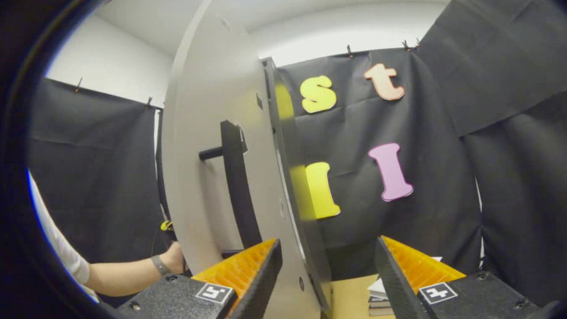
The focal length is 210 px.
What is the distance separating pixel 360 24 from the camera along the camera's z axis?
1026 mm

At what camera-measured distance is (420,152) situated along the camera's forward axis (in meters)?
0.731

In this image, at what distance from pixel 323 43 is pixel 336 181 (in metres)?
0.999

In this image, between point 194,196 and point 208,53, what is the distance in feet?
0.596

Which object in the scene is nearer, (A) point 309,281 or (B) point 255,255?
(B) point 255,255

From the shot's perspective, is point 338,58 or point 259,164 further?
point 338,58

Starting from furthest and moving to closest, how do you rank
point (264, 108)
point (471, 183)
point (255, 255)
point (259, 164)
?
1. point (471, 183)
2. point (264, 108)
3. point (259, 164)
4. point (255, 255)

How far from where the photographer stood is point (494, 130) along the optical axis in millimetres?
418

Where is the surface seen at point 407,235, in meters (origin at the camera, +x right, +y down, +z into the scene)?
(0.521, 0.382, 0.696)

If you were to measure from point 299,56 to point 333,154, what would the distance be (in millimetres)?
782

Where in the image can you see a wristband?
[161,265]

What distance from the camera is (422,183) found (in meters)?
0.704

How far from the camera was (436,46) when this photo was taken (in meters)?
0.594

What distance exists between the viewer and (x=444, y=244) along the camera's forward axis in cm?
60.3

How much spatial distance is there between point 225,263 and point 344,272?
0.903m

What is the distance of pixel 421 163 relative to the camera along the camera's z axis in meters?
0.723

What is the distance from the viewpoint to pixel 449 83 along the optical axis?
1.989 feet

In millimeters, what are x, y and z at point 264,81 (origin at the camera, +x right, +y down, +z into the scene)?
(-59, -226, 488)
